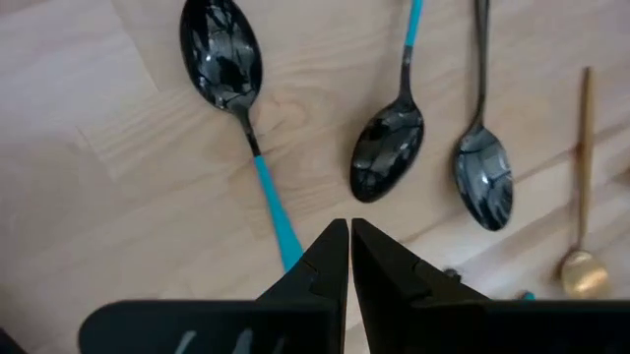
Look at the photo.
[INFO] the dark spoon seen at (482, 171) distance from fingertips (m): 0.134
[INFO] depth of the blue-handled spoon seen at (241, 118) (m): 0.159
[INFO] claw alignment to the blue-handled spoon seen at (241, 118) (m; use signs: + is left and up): (+0.048, +0.030)
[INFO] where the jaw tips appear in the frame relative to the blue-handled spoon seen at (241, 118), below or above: below
